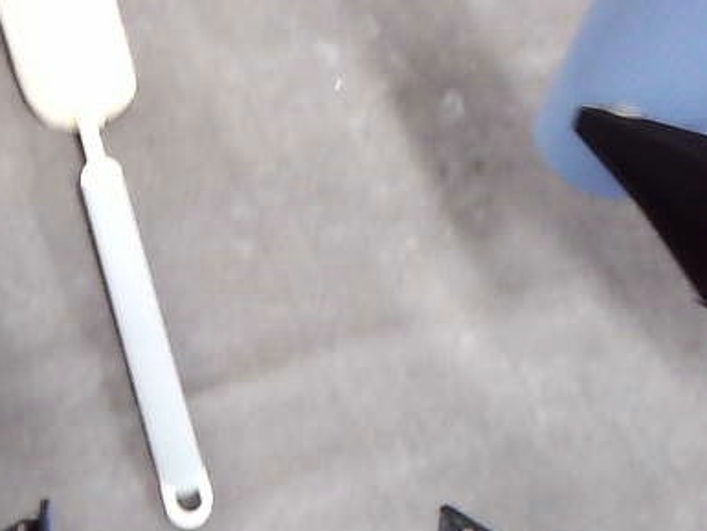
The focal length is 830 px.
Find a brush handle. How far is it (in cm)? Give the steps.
Position in the image: (186, 491)
Edges: (96, 151), (195, 526)
Span in the image = sqrt((195 - 96)^2 + (526 - 151)^2) = 388 px
True span ≈ 17.4 cm
Depth = focal length * true span / span in the image = 830 * 17.4 / 388 = 37.2 cm
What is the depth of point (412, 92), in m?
0.477
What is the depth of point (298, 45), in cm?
47.1
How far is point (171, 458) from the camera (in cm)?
34.5
